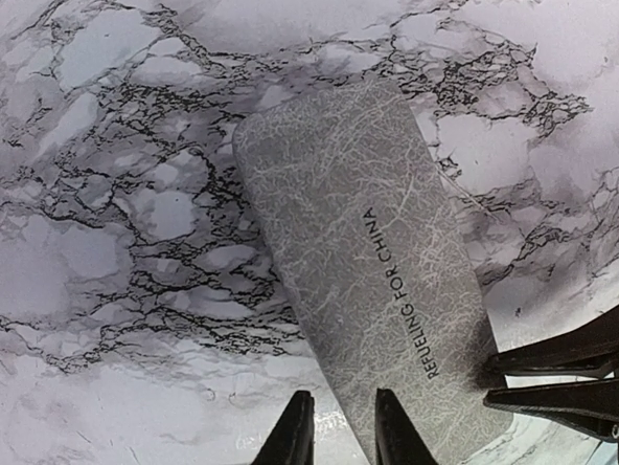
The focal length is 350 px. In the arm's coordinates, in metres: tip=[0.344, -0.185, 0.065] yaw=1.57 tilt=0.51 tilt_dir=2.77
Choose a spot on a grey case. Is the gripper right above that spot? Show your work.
Grey case: at (345, 190)
Where the gripper would land: (332, 378)
Error right in the picture: about 0.006 m
Error up in the picture: about 0.064 m
Picture right, in the arm's axes = (cos(yaw), sin(yaw)) = (cos(1.57), sin(1.57)) = (0.001, 1.000)
Picture up, in the arm's axes = (-sin(yaw), cos(yaw)) = (-1.000, 0.001)
Move = error right * picture right + error up * picture up = 0.006 * (0.001, 1.000) + 0.064 * (-1.000, 0.001) = (-0.064, 0.006) m
New position = tip + move = (0.344, -0.185) + (-0.064, 0.006) = (0.280, -0.179) m
Length of the move = sqrt((-0.064)^2 + 0.006^2) = 0.064 m
Lined up (within 0.02 m)? 0.064 >= 0.02, so no
